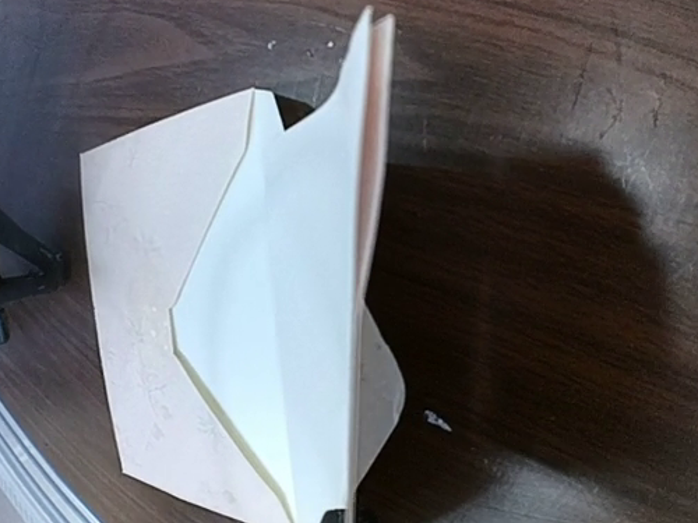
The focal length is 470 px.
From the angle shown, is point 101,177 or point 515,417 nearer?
point 515,417

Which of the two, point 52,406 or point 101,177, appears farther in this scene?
point 52,406

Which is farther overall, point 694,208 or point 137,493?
point 137,493

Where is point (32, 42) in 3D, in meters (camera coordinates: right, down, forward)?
(-0.192, -0.136, 0.223)

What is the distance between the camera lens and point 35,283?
20.9 centimetres

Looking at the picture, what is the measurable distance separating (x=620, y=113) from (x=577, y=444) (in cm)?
8.3

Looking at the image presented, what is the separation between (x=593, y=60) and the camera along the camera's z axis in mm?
96

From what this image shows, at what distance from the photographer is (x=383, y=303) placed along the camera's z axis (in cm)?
13.0

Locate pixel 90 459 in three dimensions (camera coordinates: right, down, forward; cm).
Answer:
(-15.0, 11.4, 22.9)

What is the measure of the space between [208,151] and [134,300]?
0.074 meters

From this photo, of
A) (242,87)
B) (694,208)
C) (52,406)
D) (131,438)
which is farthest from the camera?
(52,406)

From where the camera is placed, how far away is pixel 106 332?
19.9cm

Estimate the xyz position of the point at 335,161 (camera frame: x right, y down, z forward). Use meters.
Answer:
(-0.003, -0.023, 0.106)

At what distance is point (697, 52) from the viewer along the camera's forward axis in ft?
0.273

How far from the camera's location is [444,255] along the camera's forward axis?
0.394 ft

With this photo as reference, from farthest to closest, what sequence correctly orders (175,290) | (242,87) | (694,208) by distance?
(175,290) > (242,87) > (694,208)

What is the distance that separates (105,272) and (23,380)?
0.157 m

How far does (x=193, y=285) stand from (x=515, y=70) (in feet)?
0.415

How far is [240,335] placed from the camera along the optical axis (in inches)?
6.11

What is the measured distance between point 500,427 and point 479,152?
0.072 metres

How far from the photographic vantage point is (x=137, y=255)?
0.180 metres

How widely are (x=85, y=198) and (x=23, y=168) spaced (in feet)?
0.275

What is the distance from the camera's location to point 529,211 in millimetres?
109
